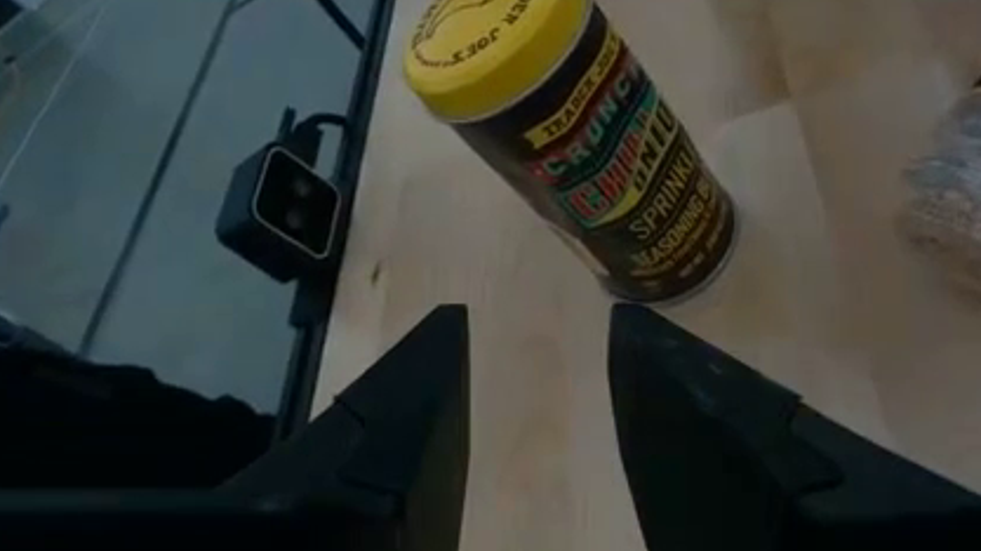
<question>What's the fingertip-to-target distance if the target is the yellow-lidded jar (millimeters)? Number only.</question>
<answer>85</answer>
